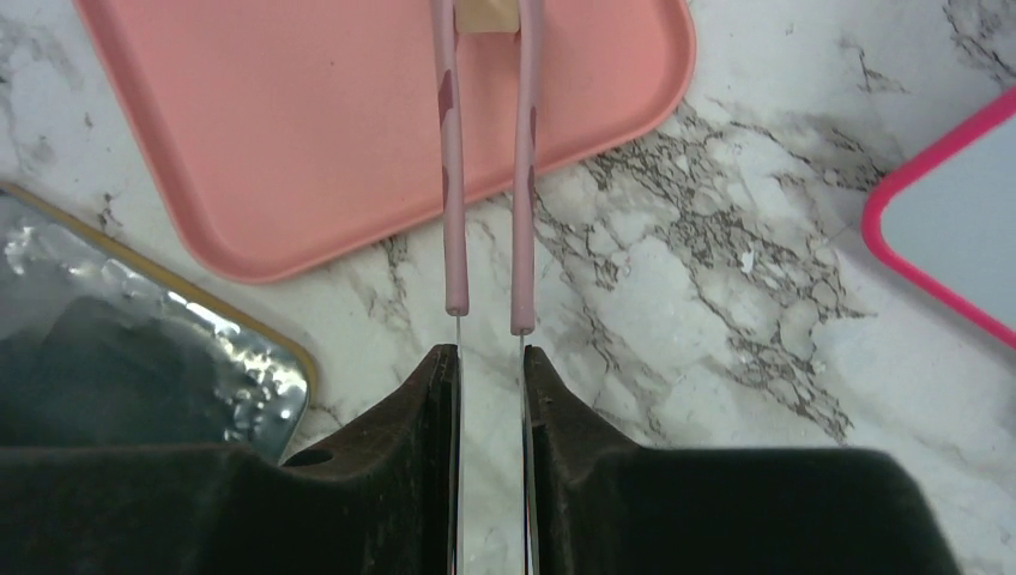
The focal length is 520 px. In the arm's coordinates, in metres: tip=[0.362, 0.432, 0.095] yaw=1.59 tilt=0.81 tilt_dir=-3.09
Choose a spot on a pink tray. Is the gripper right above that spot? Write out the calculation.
Pink tray: at (277, 92)
Going straight down, the gripper lands at: (506, 323)
Offset right in the picture ≈ -0.094 m
Offset up in the picture ≈ 0.099 m
Picture right, in the arm's axes = (cos(yaw), sin(yaw)) = (cos(1.59), sin(1.59)) = (-0.019, 1.000)
Picture up, in the arm's axes = (-sin(yaw), cos(yaw)) = (-1.000, -0.019)
Move = offset right · picture right + offset up · picture up = -0.094 · (-0.019, 1.000) + 0.099 · (-1.000, -0.019) = (-0.097, -0.096) m
New position = tip + move = (0.362, 0.432) + (-0.097, -0.096) = (0.265, 0.336) m
Length of the move = √((-0.097)² + (-0.096)²) = 0.136 m
Lined up (within 0.02 m)? 0.136 ≥ 0.02, so no
